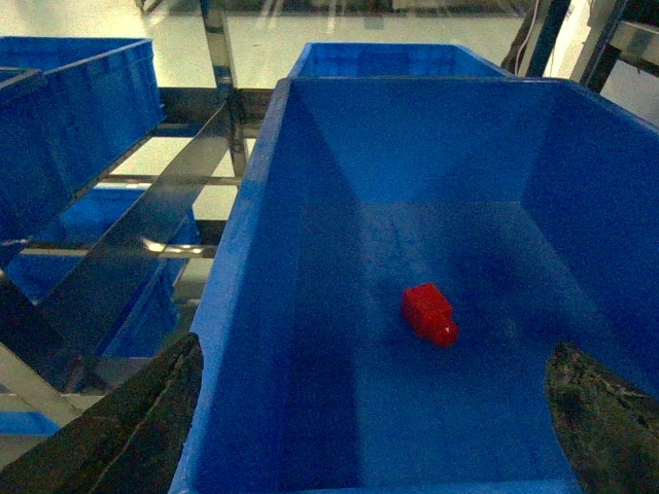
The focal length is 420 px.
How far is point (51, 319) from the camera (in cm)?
35.3
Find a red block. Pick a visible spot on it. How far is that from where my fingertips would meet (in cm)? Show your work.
Where the fingertips would meet: at (373, 350), depth ≈ 10.1 cm
Red block: at (427, 315), depth ≈ 36.7 cm
Forward = object depth − fingertip depth = 36.7 − 10.1 = 26.6 cm
Right of the fingertips ≈ 7.2 cm
Down from the fingertips ≈ 2.9 cm
Straight-line distance = √(forward² + right² + down²) = √(26.6² + 7.2² + 2.9²) = 27.7 cm
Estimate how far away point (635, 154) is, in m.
0.39
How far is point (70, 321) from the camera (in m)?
0.38
